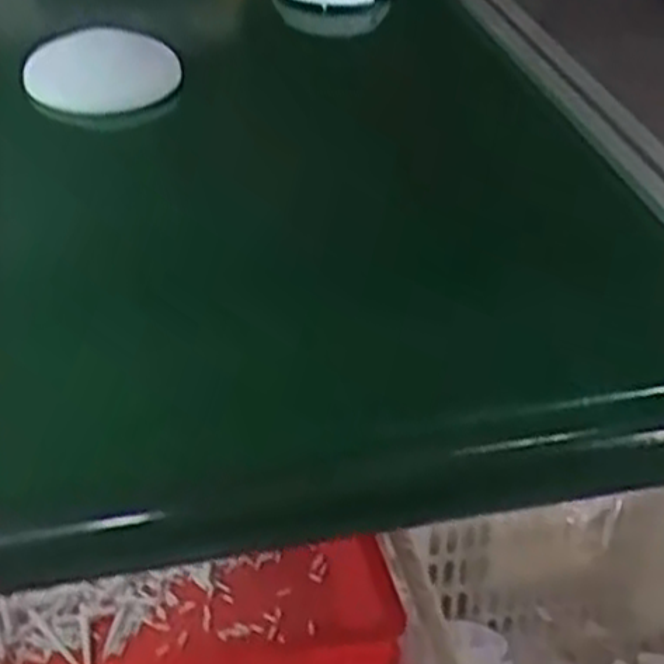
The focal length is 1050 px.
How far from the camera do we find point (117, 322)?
85.1cm

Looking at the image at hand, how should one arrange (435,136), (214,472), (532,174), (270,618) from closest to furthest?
1. (270,618)
2. (532,174)
3. (214,472)
4. (435,136)

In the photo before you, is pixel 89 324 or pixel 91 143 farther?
pixel 89 324

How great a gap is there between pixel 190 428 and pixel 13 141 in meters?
0.27

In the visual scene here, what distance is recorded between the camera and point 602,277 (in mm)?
803

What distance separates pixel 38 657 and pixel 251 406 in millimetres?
261

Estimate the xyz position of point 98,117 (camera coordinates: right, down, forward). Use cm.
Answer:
(-16.3, -15.0, 75.4)

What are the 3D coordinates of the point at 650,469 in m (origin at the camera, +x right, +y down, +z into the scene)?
(0.160, 0.069, 0.523)

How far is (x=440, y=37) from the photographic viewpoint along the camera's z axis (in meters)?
0.97

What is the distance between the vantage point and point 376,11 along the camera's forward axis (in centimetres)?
90.1

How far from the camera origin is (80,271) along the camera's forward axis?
83.8 cm

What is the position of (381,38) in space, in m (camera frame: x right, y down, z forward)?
(0.052, -0.306, 1.118)

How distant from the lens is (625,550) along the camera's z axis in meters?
0.92

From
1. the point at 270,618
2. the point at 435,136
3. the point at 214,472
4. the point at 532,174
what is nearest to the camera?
the point at 270,618

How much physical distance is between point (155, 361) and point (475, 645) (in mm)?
383

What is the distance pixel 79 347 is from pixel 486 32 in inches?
16.50

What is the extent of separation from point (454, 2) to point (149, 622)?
569 mm

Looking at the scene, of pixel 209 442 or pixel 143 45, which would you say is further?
pixel 209 442

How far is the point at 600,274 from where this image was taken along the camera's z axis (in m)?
0.80

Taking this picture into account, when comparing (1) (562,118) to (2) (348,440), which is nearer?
(1) (562,118)

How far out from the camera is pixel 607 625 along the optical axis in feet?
3.25

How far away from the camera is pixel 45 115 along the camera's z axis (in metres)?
0.76

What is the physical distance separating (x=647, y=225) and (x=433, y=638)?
0.30 m
